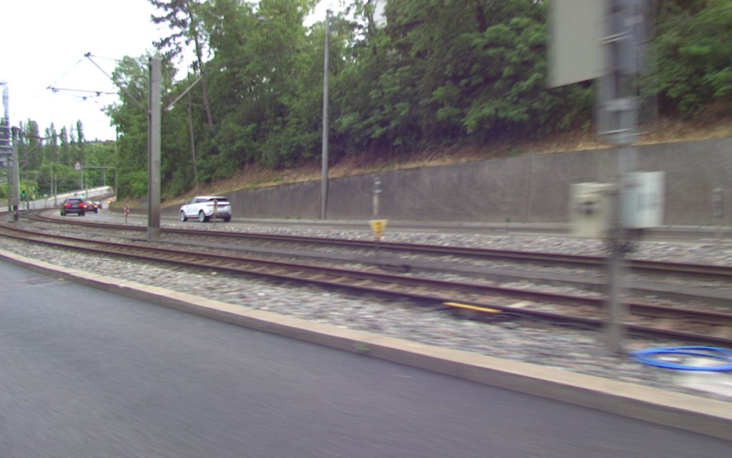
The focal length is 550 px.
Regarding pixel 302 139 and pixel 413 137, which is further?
pixel 302 139

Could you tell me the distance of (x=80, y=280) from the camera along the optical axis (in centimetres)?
1014

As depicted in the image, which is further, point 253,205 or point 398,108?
point 253,205

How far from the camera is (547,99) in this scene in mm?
22865

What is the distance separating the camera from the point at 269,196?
117 feet

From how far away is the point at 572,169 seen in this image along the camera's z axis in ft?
72.4

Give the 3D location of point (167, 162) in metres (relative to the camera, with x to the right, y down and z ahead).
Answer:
(-19.54, -6.44, 54.06)

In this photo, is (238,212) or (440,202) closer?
(440,202)

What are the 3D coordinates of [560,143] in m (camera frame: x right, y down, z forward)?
(8.41, -3.61, 23.59)

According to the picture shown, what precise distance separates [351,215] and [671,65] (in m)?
16.6

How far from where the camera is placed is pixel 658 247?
1199 cm

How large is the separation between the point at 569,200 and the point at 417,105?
38.8ft

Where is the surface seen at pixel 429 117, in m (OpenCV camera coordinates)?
(3.33, -5.72, 28.68)

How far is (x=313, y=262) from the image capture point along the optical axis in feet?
42.8

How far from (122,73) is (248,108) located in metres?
28.7

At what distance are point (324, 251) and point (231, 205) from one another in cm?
2139

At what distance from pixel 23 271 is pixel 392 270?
8.04 meters

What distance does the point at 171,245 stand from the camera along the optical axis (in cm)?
1815

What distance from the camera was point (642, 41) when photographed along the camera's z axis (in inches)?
188

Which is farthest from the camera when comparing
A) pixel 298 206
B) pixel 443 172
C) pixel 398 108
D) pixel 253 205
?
pixel 253 205

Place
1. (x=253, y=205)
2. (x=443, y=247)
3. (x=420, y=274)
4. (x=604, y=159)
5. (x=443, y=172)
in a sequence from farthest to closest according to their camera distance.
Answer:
(x=253, y=205)
(x=443, y=172)
(x=604, y=159)
(x=443, y=247)
(x=420, y=274)

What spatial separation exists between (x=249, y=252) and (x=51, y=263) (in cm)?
468

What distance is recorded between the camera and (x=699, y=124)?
797 inches
